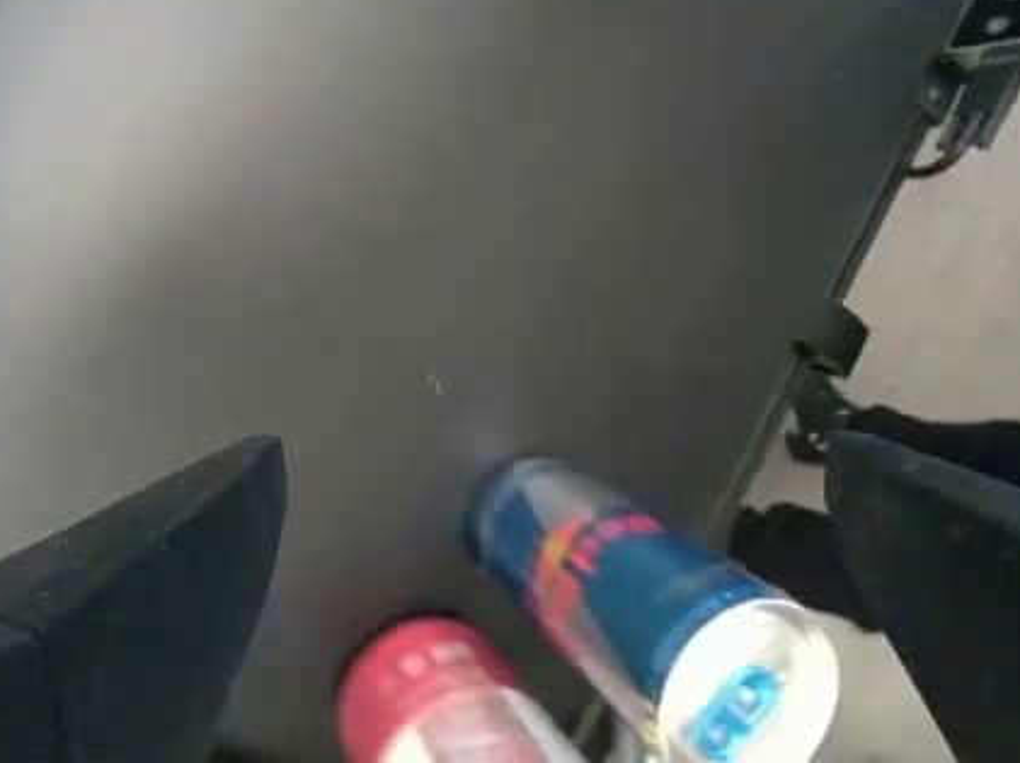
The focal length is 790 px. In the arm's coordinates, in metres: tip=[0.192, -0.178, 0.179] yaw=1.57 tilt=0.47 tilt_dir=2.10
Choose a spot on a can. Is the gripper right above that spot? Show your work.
Can: at (703, 655)
Going straight down, the gripper lands at: (307, 337)
Gap right in the image ≈ 0.063 m
Gap up in the image ≈ -0.064 m
Image right, in the arm's axes = (cos(yaw), sin(yaw)) = (cos(1.57), sin(1.57)) = (0.001, 1.000)
Image up, in the arm's axes = (-sin(yaw), cos(yaw)) = (-1.000, 0.001)
Move = gap right × image right + gap up × image up = 0.063 × (0.001, 1.000) + (-0.064) × (-1.000, 0.001) = (0.064, 0.063) m
New position = tip + move = (0.192, -0.178) + (0.064, 0.063) = (0.256, -0.115) m
Distance to move = √(0.064² + 0.063²) = 0.090 m
Lined up (within 0.02 m)? 0.090 ≥ 0.02, so no
